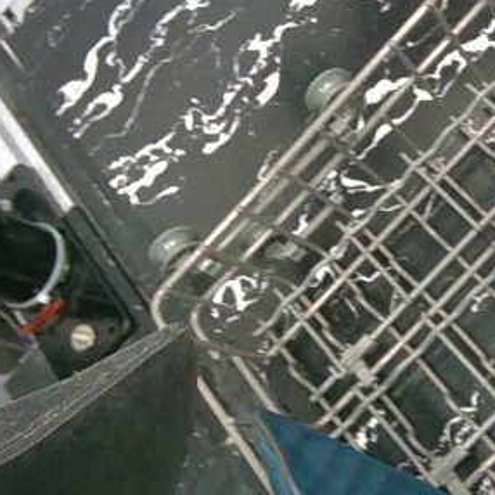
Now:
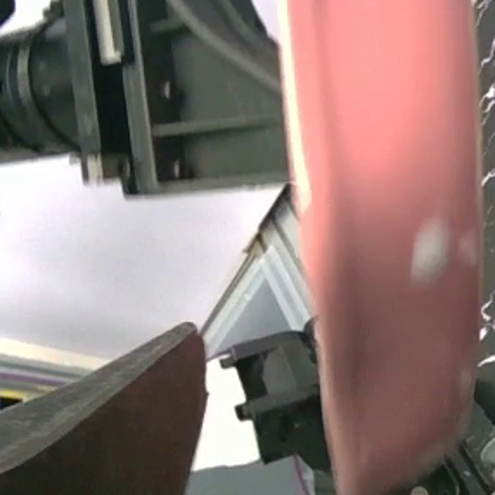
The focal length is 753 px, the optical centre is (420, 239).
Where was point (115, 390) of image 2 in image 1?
on the gripper
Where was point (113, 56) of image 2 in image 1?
out of view
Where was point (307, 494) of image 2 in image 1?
out of view
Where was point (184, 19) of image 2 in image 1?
out of view
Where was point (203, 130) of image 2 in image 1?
out of view
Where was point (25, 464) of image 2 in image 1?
on the gripper
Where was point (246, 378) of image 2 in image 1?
out of view
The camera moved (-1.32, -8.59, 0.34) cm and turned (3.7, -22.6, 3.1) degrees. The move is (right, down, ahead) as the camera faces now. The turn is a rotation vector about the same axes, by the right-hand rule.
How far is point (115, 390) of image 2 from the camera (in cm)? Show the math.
In image 1: it moves with the camera, so can't triangulate
Estimated depth ≈ 10.4 cm
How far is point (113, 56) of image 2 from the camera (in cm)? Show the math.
In image 1: out of view, so can't triangulate
Estimated depth ≈ 26.6 cm
